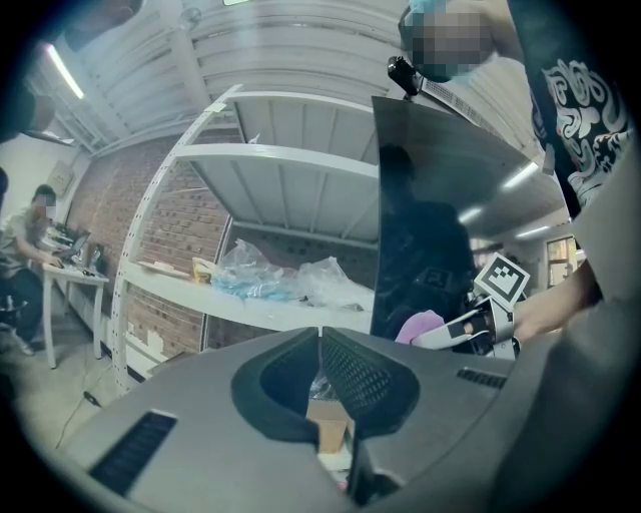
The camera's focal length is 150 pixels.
Checking: how far is point column 381, row 137 from my camera right now? (in centimeters) Return JSON.
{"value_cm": 32.0}
What's nearer the camera in this picture, point column 269, row 324 or point column 331, row 198? Return JSON.
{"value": "point column 269, row 324"}
In this picture, how far from the camera is point column 209, row 310? (in centimeters) Return JSON.
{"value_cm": 27.2}
depth from camera for point column 201, row 220
(in centimeters) Return JSON.
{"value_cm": 103.8}
